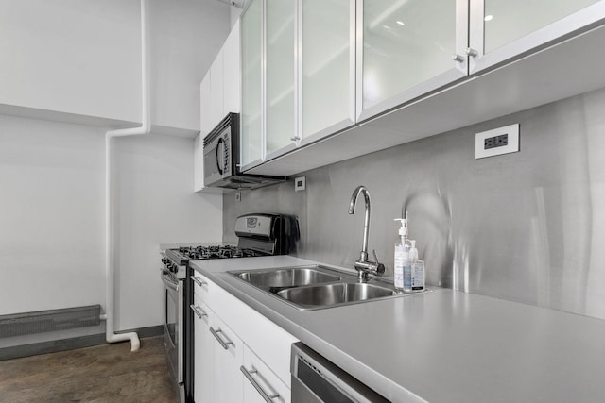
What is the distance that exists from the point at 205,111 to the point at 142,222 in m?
1.26

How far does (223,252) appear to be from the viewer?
2311 mm

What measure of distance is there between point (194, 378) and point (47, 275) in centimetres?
186

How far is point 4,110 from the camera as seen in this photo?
2641mm

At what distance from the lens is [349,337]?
27.9 inches

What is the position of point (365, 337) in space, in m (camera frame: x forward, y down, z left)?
(0.71, 0.29, -0.13)

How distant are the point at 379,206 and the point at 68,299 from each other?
2.93 metres

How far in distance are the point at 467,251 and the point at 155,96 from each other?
114 inches

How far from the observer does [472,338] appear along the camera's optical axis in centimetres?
69

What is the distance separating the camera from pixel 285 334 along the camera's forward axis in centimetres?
87

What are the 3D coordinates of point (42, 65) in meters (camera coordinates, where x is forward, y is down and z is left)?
(2.63, -1.06, 2.03)

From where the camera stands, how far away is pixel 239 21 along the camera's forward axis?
2.11 m

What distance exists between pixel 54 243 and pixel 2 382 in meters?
1.07

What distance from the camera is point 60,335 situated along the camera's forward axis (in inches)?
115

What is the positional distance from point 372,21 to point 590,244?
33.8 inches

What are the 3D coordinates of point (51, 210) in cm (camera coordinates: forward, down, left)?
(292, 8, 217)

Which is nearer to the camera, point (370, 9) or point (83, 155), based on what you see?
point (370, 9)

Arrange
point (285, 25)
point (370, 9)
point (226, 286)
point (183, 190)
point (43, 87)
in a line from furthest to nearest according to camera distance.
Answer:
point (183, 190)
point (43, 87)
point (285, 25)
point (226, 286)
point (370, 9)

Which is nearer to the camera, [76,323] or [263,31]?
[263,31]

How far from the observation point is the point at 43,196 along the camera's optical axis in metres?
2.89

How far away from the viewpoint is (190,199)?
11.4ft

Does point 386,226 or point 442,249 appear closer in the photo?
point 442,249

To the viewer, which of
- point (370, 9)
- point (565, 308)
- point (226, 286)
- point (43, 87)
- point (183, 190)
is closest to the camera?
point (565, 308)
